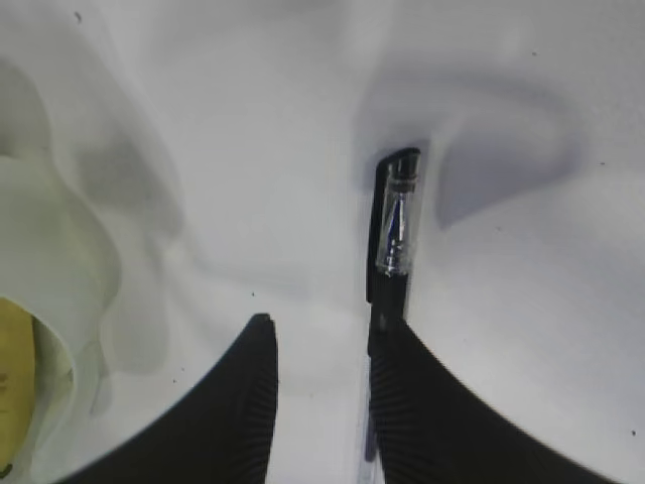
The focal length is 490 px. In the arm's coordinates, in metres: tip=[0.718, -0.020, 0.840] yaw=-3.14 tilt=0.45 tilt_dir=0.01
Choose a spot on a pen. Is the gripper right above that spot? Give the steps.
Pen: pixel (392, 227)
Where the gripper would land: (370, 258)
Error right in the image: about 0.006 m
Error up in the image: about 0.011 m
Image right, in the arm's axes = (cos(yaw), sin(yaw)) = (cos(-3.14), sin(-3.14)) = (-1.000, -0.002)
Image up, in the arm's axes = (-sin(yaw), cos(yaw)) = (0.002, -1.000)
Move = error right * image right + error up * image up = 0.006 * (-1.000, -0.002) + 0.011 * (0.002, -1.000) = (-0.006, -0.011) m
Goal = tip + move = (0.718, -0.020) + (-0.006, -0.011) = (0.712, -0.031) m
Distance to move = sqrt((-0.006)^2 + (-0.011)^2) = 0.013 m
Lined up (within 0.02 m)? 0.013 < 0.02, so yes
